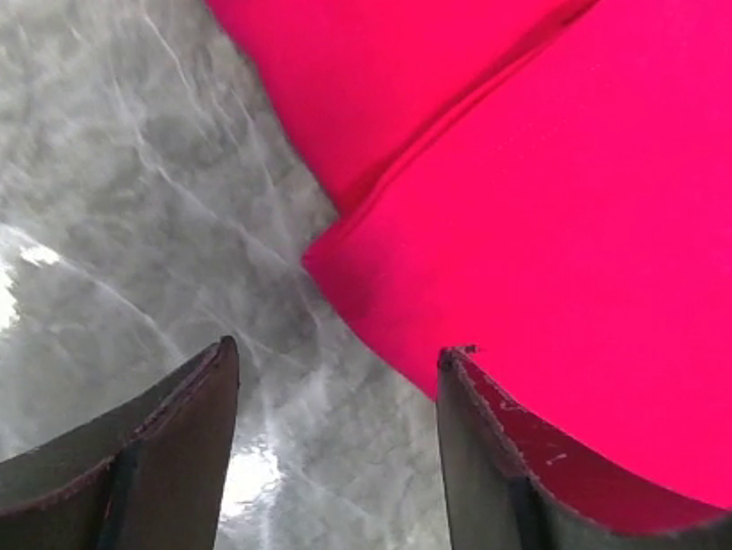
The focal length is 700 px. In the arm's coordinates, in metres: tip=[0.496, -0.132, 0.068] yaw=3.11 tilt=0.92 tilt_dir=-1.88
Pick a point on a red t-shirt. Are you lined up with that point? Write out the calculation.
Red t-shirt: at (652, 168)
Where the gripper would land if lowered straight down: (283, 339)
Offset right in the picture ≈ 0.114 m
Offset up in the picture ≈ 0.053 m
Picture right, in the arm's axes = (cos(yaw), sin(yaw)) = (cos(3.11), sin(3.11)) = (-1.000, 0.032)
Picture up, in the arm's axes = (-sin(yaw), cos(yaw)) = (-0.032, -1.000)
Move = offset right × picture right + offset up × picture up = 0.114 × (-1.000, 0.032) + 0.053 × (-0.032, -1.000) = (-0.116, -0.049) m
Target = tip + move = (0.496, -0.132) + (-0.116, -0.049) = (0.380, -0.181) m
Length of the move = √((-0.116)² + (-0.049)²) = 0.126 m
Lined up (within 0.02 m)? 0.126 ≥ 0.02, so no
